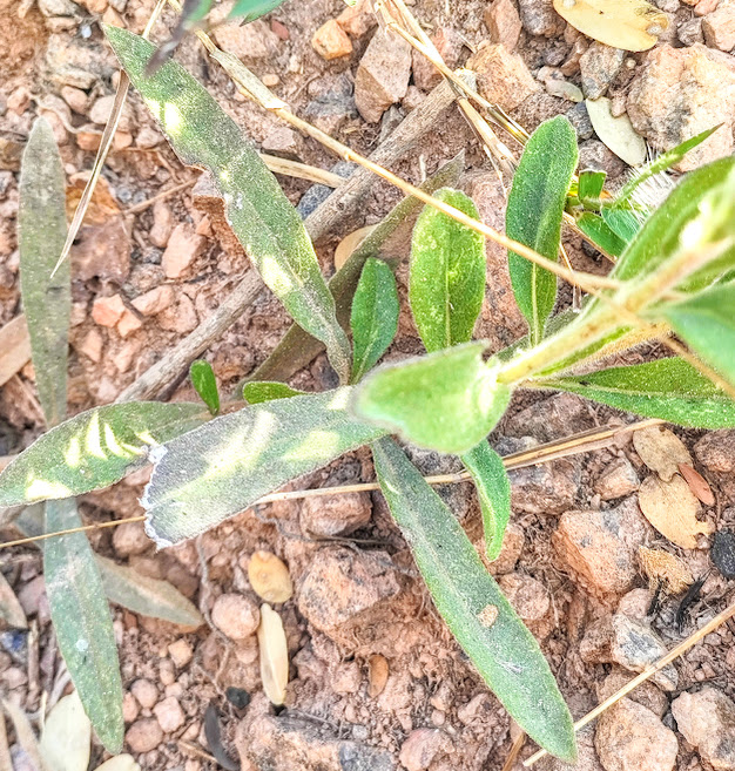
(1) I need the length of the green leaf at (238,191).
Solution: 7.3 centimeters.
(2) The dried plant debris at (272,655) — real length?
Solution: 1.9 centimeters.
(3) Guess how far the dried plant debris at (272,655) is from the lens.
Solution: 21.4 centimeters.
